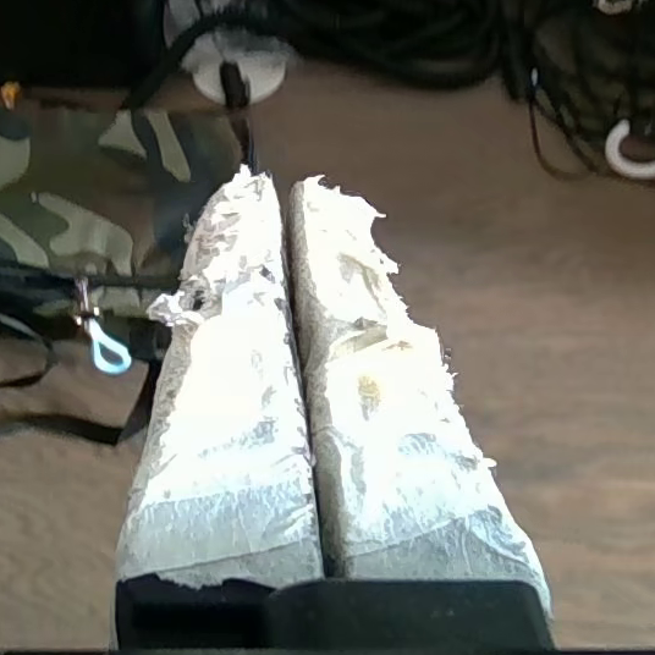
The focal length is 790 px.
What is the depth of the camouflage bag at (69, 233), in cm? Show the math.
True span ≈ 32.6 cm
Edges: (55, 432), (78, 106)
Apparent span = sqrt((78 - 55)^2 + (432 - 106)^2) = 327 px
Distance = focal length * true span / apparent span = 790 * 32.6 / 327 = 78.8 cm
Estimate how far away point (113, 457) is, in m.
0.774
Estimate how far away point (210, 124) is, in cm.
76.3
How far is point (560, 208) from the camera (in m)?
0.894
